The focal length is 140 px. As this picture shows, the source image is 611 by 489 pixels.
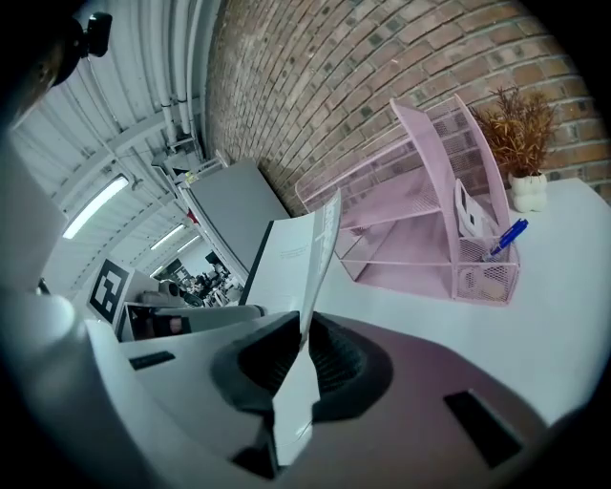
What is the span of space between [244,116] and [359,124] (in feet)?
2.754

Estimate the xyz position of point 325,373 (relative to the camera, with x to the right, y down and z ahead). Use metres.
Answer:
(0.015, 0.091, 0.077)

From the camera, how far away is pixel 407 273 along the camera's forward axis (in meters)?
0.260

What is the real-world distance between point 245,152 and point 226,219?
65.4 centimetres

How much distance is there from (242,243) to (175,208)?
3.744 meters

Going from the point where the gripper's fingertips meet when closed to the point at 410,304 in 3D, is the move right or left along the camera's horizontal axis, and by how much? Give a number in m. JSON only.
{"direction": "right", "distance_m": 0.201}

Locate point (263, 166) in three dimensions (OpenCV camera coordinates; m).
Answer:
(-0.301, -0.570, 1.019)

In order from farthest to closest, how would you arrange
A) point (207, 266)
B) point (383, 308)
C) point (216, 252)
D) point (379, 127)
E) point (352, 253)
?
point (207, 266), point (216, 252), point (379, 127), point (352, 253), point (383, 308)

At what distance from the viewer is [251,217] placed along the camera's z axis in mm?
928

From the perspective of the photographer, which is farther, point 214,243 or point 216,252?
point 216,252

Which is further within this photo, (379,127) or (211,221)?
(211,221)

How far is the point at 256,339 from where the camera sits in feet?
0.207

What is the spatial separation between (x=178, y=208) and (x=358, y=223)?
4549 millimetres

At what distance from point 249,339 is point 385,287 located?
0.990ft

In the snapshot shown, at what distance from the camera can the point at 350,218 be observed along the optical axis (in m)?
0.291

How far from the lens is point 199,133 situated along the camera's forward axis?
1.509 m

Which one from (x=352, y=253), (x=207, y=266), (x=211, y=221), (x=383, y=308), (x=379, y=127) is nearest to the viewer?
(x=383, y=308)

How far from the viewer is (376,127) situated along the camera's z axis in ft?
1.291

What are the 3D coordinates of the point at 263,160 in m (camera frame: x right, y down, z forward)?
(-0.301, -0.599, 0.982)

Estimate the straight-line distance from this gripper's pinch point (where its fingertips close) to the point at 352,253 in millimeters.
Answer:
242

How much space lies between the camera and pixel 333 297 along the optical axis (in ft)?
1.217

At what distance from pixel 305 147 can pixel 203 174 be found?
47.77 inches

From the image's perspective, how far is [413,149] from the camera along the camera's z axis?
35.1 cm

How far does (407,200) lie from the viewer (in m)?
0.189

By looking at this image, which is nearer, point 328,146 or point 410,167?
point 410,167

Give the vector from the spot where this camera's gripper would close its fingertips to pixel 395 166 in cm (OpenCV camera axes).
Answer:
(33.8, -31.7, 32.2)

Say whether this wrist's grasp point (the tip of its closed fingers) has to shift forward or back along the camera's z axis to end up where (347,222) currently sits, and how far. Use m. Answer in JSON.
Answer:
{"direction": "forward", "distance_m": 0.181}
